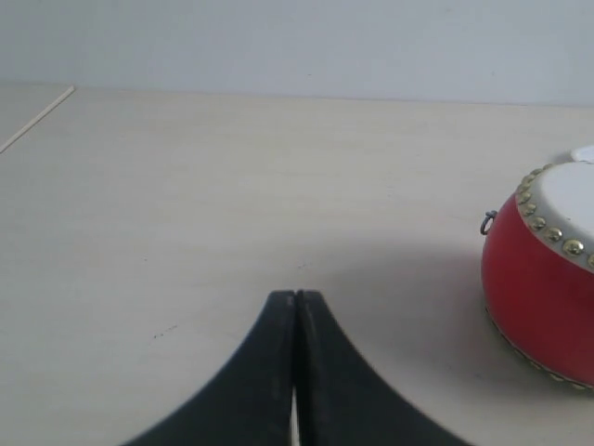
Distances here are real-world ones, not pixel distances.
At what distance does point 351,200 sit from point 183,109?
30.2cm

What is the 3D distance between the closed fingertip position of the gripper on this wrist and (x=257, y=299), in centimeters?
23.6

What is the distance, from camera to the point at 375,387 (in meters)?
0.074

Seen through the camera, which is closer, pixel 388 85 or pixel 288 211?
pixel 288 211

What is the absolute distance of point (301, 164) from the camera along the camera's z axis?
1.686 ft

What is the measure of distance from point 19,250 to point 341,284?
0.896 ft

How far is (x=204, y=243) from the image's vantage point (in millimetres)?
402

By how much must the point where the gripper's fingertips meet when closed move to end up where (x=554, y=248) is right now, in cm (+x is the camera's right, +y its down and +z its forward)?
(14.4, -0.6, 14.0)

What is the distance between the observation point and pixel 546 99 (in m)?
0.645

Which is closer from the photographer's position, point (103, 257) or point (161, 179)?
point (103, 257)

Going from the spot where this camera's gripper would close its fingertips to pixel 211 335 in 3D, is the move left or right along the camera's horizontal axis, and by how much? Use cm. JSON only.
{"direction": "left", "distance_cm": 6.0}

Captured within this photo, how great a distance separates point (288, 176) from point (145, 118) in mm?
237

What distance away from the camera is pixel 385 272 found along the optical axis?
1.232ft

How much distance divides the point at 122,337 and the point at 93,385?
0.120 feet

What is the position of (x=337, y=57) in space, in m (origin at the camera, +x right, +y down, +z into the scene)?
(0.058, -0.199, 0.630)

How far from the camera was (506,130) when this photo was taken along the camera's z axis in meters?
0.588

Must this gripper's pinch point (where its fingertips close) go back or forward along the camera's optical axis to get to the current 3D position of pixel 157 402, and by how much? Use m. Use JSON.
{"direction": "forward", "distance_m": 0.162}

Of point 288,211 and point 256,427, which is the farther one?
point 288,211

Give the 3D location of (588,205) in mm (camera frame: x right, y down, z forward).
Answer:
(173, 2, 272)

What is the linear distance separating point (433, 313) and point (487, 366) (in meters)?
0.051

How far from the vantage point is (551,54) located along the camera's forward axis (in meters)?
0.606

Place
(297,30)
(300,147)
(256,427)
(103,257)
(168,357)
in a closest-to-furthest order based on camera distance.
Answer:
(256,427), (168,357), (103,257), (300,147), (297,30)

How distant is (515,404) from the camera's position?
284 millimetres

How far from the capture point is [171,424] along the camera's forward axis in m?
0.062

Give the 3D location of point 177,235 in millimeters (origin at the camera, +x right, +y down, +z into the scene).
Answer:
(-105, 30, 411)

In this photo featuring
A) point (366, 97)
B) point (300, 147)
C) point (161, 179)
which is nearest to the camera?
point (161, 179)

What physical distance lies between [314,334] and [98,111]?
2.015 ft
